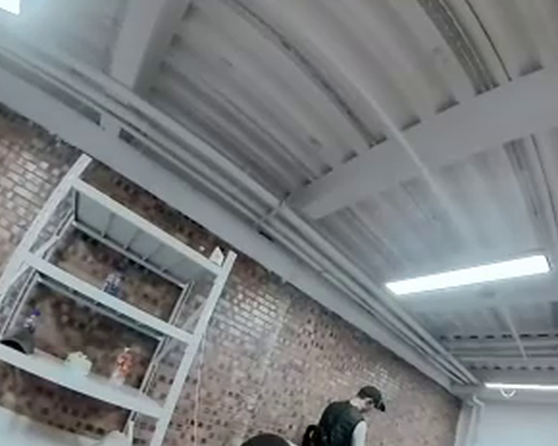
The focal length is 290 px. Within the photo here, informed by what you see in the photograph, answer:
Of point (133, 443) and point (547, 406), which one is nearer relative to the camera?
point (133, 443)

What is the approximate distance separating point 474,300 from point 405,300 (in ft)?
2.519

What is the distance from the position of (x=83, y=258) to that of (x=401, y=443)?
13.706 ft

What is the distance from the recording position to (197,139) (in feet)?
6.430

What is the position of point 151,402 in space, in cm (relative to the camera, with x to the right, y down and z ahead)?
(-70.9, 91.7, 127.3)

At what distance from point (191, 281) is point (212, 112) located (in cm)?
128.8

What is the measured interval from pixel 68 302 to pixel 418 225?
8.995ft

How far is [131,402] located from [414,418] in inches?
153.04

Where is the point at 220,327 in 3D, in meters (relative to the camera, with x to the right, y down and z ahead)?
(-0.471, 0.802, 2.141)

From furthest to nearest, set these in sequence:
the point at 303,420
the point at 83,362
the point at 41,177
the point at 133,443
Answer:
the point at 303,420 → the point at 41,177 → the point at 133,443 → the point at 83,362

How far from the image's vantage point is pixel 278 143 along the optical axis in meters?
2.316

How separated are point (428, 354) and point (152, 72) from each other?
4117 mm

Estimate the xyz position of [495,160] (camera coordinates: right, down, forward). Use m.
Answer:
(1.409, -0.496, 1.713)

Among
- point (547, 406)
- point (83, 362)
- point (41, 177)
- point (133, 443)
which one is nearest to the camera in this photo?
point (83, 362)

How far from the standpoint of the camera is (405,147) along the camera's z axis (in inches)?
59.20

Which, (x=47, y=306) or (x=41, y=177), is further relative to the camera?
(x=41, y=177)

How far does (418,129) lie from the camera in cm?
170.8

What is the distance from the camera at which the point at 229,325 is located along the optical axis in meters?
2.191

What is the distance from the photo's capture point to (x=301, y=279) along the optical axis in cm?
274.0

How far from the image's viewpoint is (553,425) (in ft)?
9.136

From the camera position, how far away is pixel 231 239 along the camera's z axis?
2.452 metres

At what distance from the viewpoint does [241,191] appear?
2.264 metres

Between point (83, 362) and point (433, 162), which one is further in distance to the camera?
point (433, 162)
